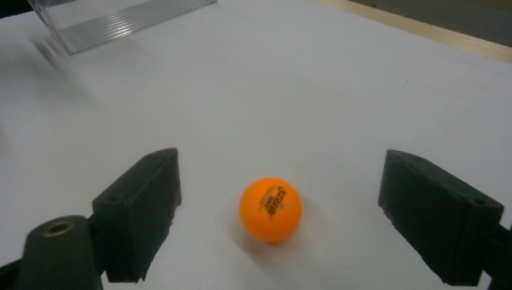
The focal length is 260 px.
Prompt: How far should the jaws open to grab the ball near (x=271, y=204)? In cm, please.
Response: approximately 3.8 centimetres

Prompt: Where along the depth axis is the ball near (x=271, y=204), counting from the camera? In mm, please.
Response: approximately 153 millimetres

